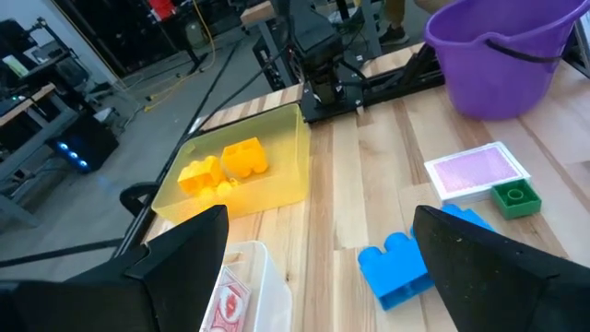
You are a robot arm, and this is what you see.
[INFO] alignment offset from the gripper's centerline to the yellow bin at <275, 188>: Left 4.2 centimetres and down 11.8 centimetres
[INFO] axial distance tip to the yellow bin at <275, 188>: 29.8 centimetres
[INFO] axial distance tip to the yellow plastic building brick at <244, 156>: 39.1 centimetres
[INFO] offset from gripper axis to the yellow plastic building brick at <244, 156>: Left 10.1 centimetres and down 9.9 centimetres
